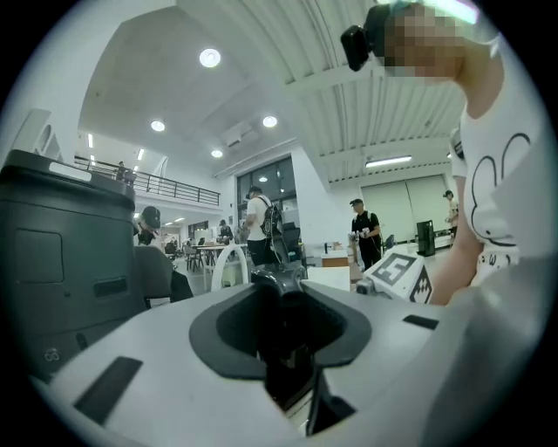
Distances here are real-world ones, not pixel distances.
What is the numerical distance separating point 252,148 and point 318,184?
3.356 metres

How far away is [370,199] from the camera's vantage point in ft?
12.832

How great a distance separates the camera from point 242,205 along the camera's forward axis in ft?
21.109

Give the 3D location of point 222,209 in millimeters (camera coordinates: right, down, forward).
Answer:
(-2868, -479, 6626)

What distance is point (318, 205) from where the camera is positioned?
15.062 ft

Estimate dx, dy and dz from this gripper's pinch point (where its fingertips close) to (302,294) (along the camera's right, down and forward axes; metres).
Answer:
(0.010, 0.001, -0.025)

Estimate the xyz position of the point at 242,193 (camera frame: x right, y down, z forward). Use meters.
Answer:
(-1.754, -1.317, 6.534)

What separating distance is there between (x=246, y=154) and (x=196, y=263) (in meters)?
4.930

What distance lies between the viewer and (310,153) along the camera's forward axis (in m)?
2.376

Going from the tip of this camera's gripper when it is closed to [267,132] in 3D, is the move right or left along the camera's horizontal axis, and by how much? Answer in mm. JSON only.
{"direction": "left", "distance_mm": 404}

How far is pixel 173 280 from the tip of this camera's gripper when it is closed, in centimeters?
123.8

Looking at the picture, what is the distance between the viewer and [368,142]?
2245 millimetres

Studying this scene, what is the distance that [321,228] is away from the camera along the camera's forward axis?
4.489m

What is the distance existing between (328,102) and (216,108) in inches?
152.84

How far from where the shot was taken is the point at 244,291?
0.082 m

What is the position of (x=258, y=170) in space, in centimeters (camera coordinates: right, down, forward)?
(-91.7, -239.8, 624.0)

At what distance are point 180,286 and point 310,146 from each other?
8.857ft

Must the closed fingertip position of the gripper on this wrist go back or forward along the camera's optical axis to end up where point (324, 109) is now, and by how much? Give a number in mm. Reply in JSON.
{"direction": "forward", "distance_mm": 1449}

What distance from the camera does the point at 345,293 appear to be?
0.074 meters

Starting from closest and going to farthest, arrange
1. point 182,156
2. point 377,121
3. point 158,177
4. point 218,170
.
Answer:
point 377,121
point 158,177
point 182,156
point 218,170

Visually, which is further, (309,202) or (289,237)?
(309,202)

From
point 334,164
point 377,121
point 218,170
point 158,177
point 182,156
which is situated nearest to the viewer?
point 377,121

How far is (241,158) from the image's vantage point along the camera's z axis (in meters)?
5.746

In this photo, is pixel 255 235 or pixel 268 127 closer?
pixel 255 235

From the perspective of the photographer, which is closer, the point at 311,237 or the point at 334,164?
the point at 334,164

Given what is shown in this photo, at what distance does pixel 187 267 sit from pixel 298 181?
4.852 metres

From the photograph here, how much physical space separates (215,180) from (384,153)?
7.217m
